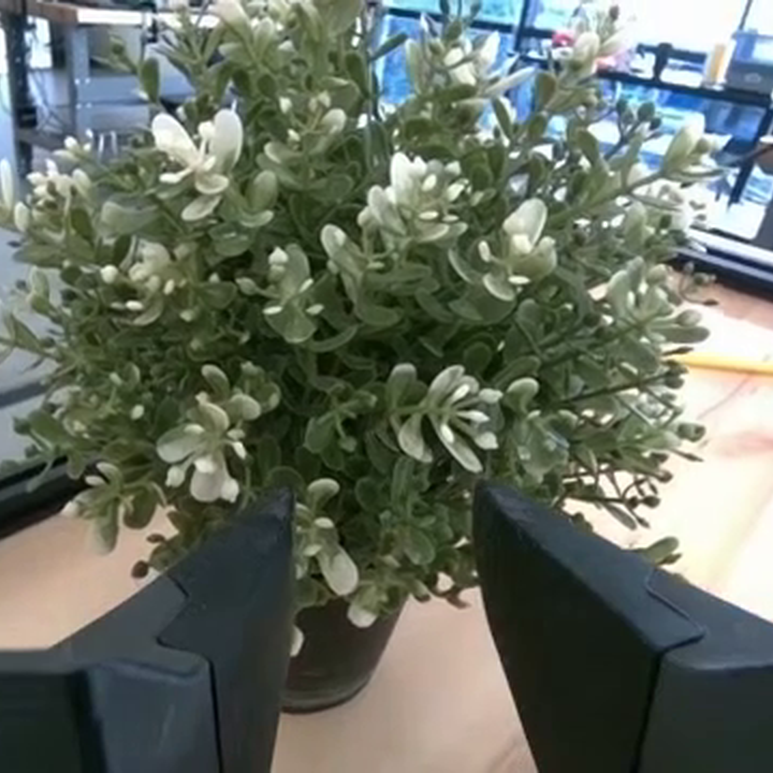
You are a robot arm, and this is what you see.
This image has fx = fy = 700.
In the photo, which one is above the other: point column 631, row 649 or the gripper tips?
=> The gripper tips appear above point column 631, row 649 in the photo.
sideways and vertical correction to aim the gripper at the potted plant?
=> 0.4 cm left and 2.2 cm up should do it.
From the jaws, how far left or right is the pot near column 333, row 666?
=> 0.5 cm left, roughly.
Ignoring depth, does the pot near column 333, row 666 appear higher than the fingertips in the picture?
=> No.
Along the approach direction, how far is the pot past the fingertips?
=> 8.9 cm or so.
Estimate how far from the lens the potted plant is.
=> Roughly 14.7 cm from the viewpoint.
